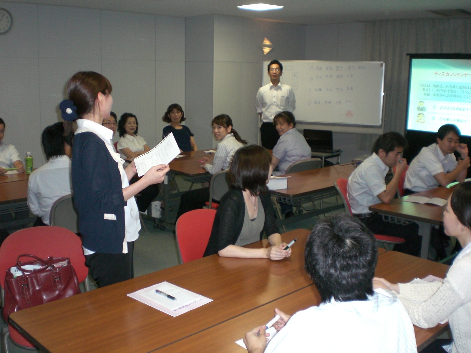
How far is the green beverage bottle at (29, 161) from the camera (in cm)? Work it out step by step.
Edge pixels: (28, 151), (29, 174)
Real size ≈ 21.2 cm
Apparent size = √((29 - 28)² + (174 - 151)²) = 23 px
Focal length ≈ 520 px
Depth = focal length · real size / apparent size = 520 · 21.2 / 23 = 479.3 cm
